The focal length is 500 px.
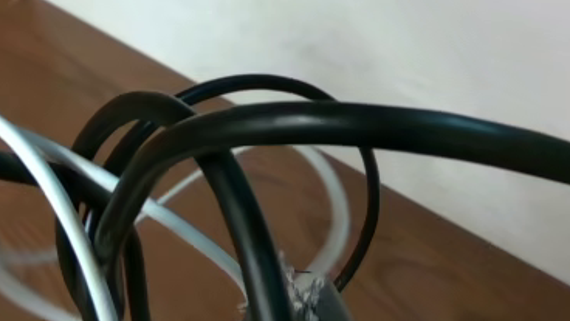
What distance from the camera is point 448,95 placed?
19.56 inches

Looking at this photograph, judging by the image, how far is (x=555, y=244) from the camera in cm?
52.5

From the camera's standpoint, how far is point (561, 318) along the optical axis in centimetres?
52.1

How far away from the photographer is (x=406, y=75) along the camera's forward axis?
51.5 centimetres

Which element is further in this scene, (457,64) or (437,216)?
(437,216)

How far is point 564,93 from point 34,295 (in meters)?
0.54

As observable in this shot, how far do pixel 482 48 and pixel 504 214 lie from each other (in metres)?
0.20

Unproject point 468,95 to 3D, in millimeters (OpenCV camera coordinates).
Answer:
(178, -63, 483)

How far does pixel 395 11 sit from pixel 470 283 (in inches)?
11.81

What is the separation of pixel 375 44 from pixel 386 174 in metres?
0.18

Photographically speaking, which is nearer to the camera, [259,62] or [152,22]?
[259,62]

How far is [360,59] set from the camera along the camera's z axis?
1.777 feet

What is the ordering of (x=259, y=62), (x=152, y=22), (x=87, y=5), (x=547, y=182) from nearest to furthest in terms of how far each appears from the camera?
(x=547, y=182) → (x=259, y=62) → (x=152, y=22) → (x=87, y=5)

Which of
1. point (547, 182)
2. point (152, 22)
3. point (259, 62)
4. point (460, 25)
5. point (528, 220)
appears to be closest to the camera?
point (460, 25)

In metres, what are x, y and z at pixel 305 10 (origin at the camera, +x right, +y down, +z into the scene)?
(0.023, -0.165, 0.546)

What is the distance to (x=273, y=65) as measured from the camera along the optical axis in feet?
2.08

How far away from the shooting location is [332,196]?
604 millimetres

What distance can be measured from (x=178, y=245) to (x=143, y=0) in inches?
14.67

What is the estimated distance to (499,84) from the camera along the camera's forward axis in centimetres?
45.6

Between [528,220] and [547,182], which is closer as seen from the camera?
[547,182]

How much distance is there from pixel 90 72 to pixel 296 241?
0.44 metres

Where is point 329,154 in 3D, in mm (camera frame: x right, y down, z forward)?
(59, -9, 667)

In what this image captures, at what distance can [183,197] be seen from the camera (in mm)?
619
